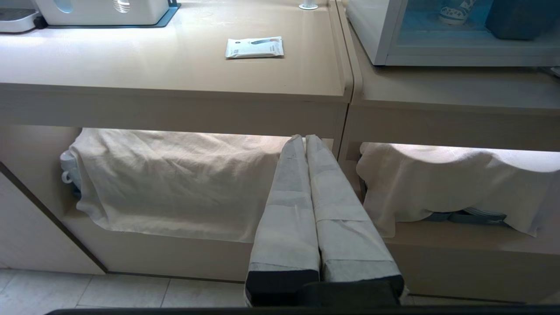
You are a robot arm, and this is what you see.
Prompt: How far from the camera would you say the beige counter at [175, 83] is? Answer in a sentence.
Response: The distance between the lens and the beige counter at [175, 83] is 525 mm.

